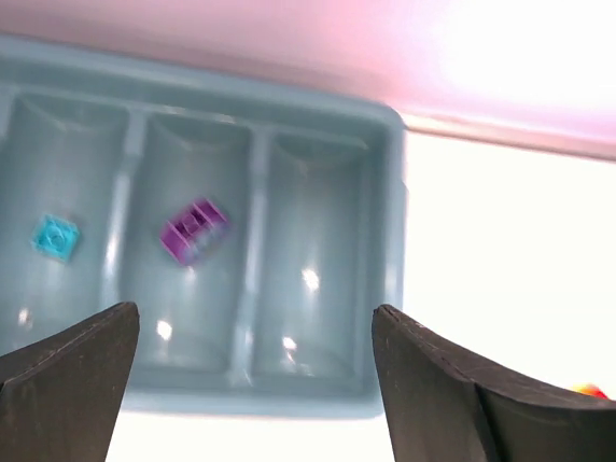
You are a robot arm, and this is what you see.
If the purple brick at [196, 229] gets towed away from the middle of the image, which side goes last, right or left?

right

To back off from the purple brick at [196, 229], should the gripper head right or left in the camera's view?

right

